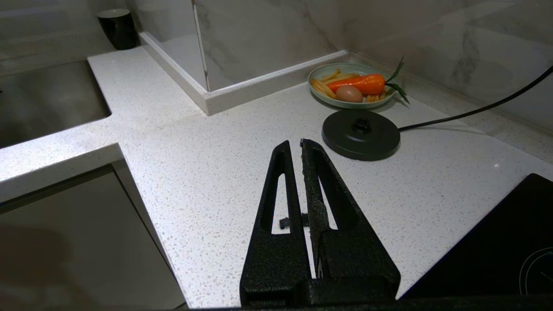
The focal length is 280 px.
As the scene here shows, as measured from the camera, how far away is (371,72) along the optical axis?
690 mm

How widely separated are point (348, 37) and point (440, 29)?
0.23 metres

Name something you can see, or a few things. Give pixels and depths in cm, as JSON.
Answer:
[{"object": "black hob", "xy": [497, 242], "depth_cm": 35.2}, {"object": "counter", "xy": [207, 172], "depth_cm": 46.2}]

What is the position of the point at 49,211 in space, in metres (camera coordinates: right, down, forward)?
(-0.439, 0.105, 0.533)

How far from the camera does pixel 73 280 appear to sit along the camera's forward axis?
66.2cm

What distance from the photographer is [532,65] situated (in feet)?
1.51

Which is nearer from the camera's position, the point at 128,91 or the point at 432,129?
the point at 432,129

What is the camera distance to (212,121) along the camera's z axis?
57.2 centimetres

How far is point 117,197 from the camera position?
609mm

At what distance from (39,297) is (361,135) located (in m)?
0.79

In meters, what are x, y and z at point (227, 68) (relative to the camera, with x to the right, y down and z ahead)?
(-0.104, -0.181, 0.571)

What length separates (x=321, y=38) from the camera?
678 millimetres

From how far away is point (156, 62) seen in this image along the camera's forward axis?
0.79 m

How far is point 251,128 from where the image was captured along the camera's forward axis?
21.85 inches

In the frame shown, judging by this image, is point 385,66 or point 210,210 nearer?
point 210,210

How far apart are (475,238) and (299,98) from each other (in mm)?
422

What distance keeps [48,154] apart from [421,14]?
765 mm

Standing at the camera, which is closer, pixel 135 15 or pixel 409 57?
pixel 409 57
